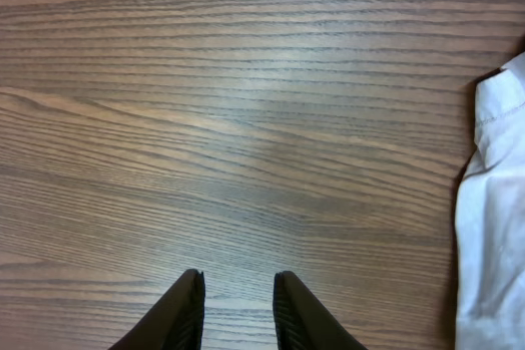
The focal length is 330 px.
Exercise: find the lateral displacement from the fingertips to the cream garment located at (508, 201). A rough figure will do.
20 centimeters to the right
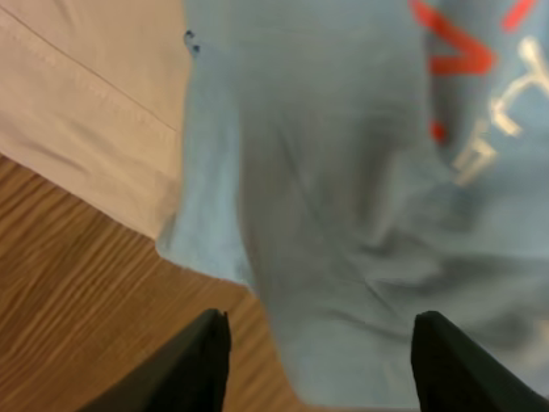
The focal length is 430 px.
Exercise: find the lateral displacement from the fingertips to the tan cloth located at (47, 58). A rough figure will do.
13 centimeters to the left
